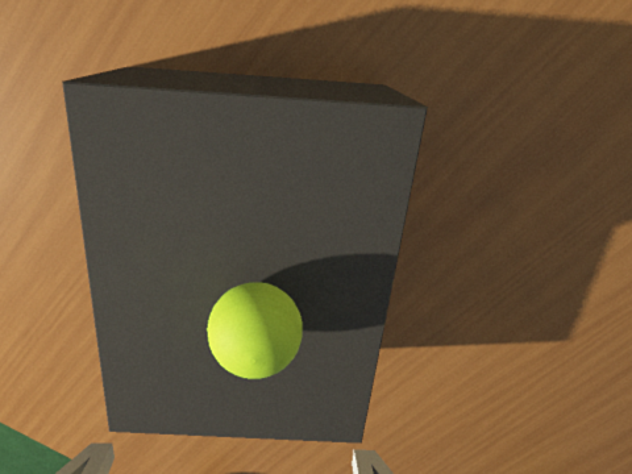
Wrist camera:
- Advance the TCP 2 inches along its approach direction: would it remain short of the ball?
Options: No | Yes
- Yes
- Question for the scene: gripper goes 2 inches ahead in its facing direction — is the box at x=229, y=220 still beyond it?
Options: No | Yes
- Yes
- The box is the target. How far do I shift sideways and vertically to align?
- 0.6 inches left, then 0.5 inches up.
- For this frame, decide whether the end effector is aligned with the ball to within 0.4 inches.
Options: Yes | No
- No
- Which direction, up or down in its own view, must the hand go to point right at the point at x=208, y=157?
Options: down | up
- up
